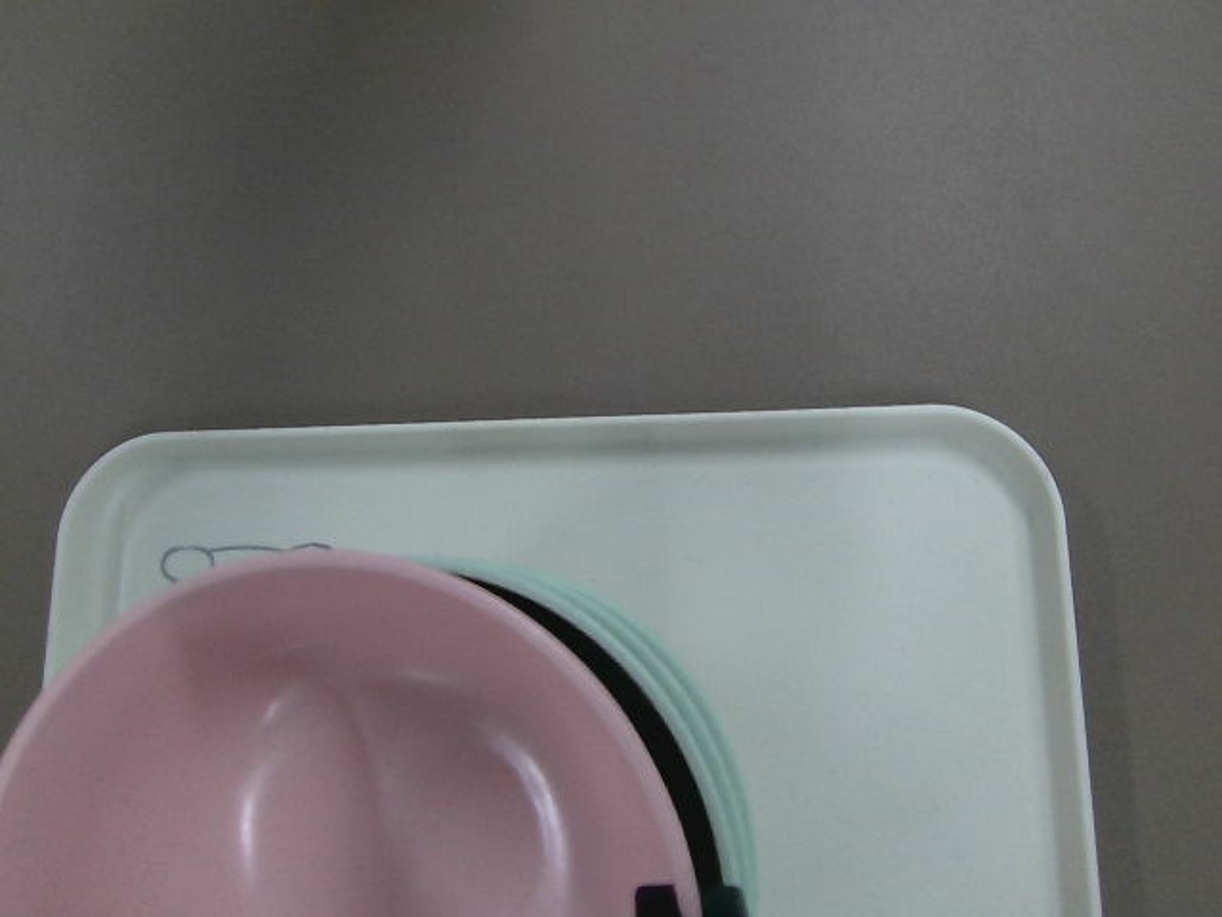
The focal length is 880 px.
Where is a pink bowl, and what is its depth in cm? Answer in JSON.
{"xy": [342, 763], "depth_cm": 21.8}
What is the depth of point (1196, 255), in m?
0.27
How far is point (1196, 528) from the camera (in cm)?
25.3
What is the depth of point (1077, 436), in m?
0.26
